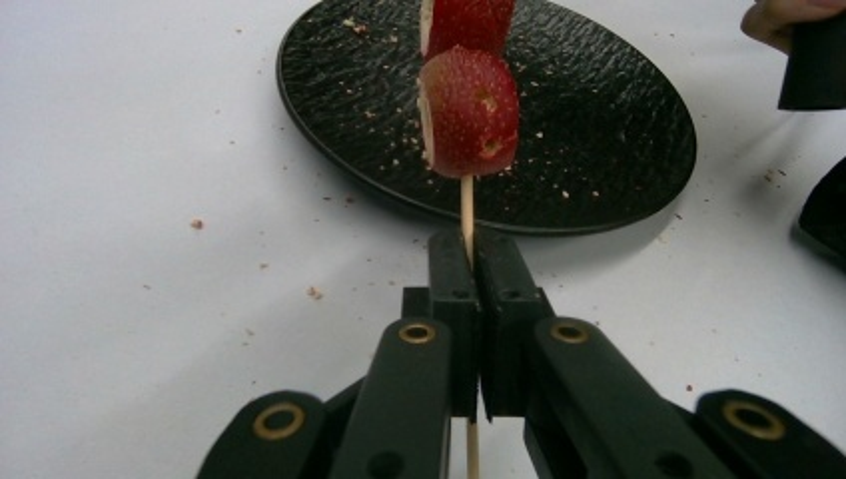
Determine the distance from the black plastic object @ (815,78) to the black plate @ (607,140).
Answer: Around 79 mm.
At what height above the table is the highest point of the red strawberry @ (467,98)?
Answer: Around 80 mm.
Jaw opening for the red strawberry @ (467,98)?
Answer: Around 24 mm.
